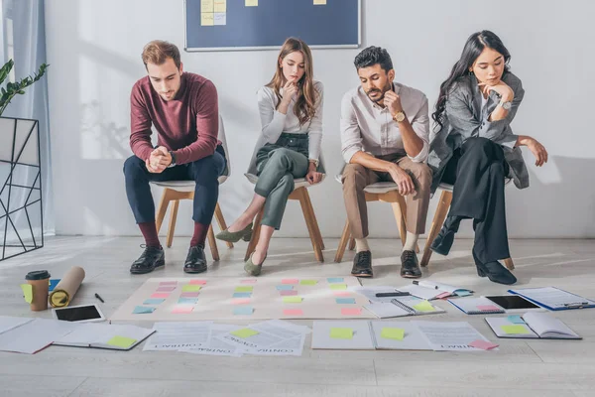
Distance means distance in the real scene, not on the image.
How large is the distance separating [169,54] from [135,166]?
52 cm

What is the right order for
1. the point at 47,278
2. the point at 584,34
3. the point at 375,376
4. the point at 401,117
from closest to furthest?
the point at 375,376, the point at 47,278, the point at 401,117, the point at 584,34

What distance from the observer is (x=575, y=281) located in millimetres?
2307

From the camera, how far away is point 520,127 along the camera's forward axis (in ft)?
10.8

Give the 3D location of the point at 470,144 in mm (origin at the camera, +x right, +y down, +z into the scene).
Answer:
(731, -228, 2369)

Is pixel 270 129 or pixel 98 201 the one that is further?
pixel 98 201

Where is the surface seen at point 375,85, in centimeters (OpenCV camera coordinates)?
(34, -50, 248)

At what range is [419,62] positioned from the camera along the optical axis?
10.7ft

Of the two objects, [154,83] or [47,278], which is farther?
[154,83]

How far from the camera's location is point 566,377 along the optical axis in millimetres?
1378

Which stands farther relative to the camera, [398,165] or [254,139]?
[254,139]

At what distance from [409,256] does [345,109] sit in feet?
2.39

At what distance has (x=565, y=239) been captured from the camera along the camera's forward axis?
331 centimetres

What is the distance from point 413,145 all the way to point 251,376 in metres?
1.38

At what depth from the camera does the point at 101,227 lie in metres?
3.54

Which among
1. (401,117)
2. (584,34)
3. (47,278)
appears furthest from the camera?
(584,34)

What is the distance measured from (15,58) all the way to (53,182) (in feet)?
2.56

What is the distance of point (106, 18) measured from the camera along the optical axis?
339cm

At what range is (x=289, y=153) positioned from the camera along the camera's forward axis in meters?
2.52

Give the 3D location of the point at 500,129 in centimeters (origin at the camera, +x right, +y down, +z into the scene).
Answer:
(86, -29, 238)

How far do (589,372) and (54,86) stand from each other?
10.6 feet

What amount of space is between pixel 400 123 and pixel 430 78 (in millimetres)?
1008

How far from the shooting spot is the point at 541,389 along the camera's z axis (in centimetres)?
132
